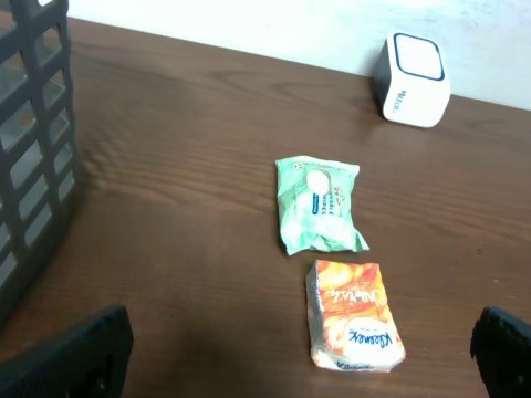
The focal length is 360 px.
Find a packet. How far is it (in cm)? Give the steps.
Pixel: (315, 181)
Edges: (279, 207), (350, 202)
Span in pixels = sqrt((350 - 279)^2 + (207 - 202)^2) = 71 px
Physical span: about 6.1 cm
Distance from the camera = focal length * physical span / span in pixels = 360 * 6.1 / 71 = 30.9 cm
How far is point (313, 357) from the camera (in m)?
0.23
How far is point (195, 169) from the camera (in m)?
0.34
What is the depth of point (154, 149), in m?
0.35
